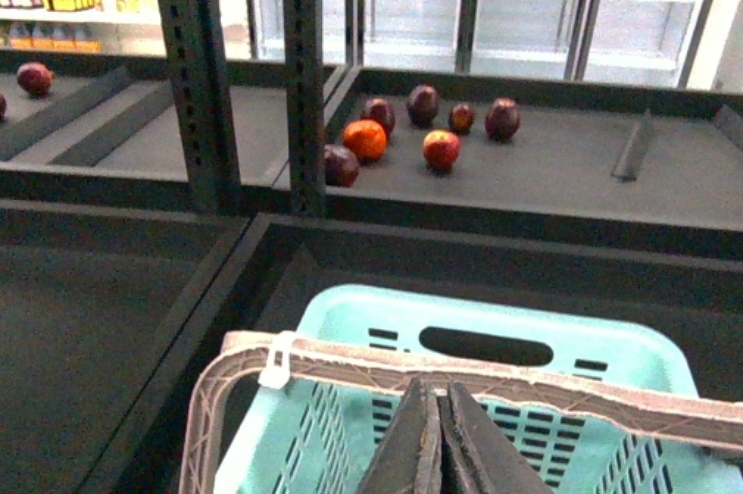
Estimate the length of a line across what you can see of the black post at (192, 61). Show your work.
Real size ≈ 7.1 cm
Edge pixels: (168, 65), (223, 56)
Size in pixels = √((223 − 168)² + (65 − 56)²) = 56 px
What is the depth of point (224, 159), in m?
0.839
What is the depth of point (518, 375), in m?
0.243
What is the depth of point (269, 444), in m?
0.358
